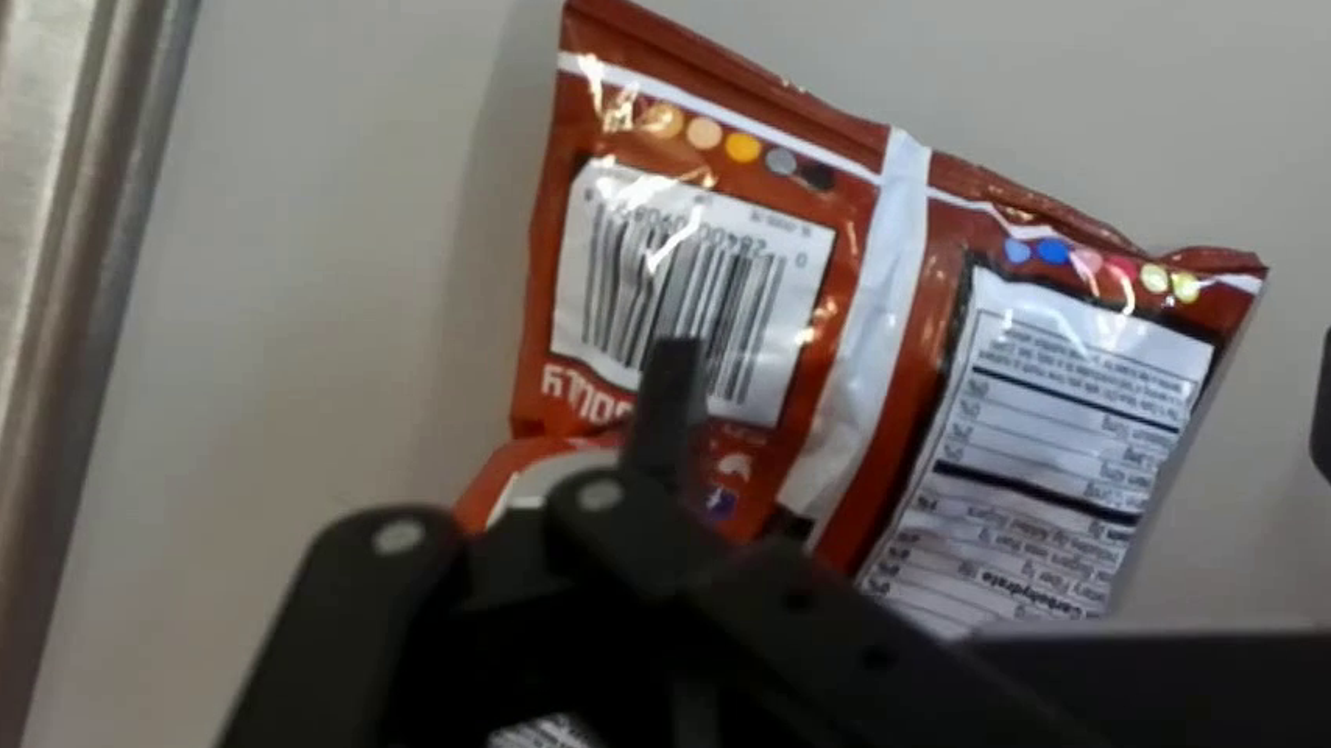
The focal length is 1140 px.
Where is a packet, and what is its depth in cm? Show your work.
Pixel: (963, 354)
Opposite edges: (531, 256), (1145, 509)
Apparent size = √((1145 - 531)² + (509 - 256)²) = 664 px
Real size ≈ 11.4 cm
Distance from the camera = focal length × real size / apparent size = 1140 × 11.4 / 664 = 19.6 cm
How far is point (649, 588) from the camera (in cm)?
9.6
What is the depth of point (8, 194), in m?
0.198
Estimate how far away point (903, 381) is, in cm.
18.3
